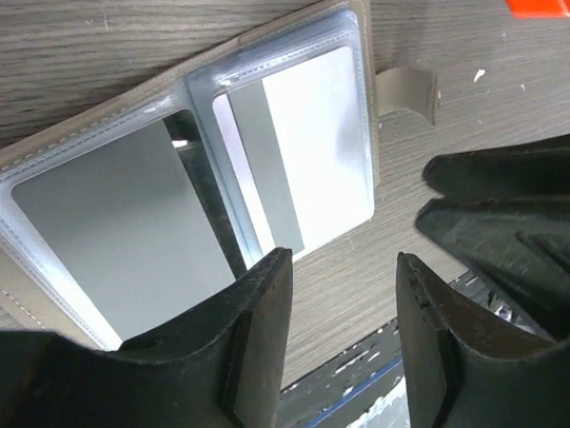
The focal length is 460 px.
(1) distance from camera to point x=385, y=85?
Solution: 21.0 centimeters
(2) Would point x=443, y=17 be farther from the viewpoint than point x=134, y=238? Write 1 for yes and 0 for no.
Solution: 1
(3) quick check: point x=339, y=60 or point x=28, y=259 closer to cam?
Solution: point x=28, y=259
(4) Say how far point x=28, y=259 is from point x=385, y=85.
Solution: 15.7 centimeters
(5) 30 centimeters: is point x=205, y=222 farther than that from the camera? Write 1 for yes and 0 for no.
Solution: 0
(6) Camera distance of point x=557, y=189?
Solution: 16.6 centimeters
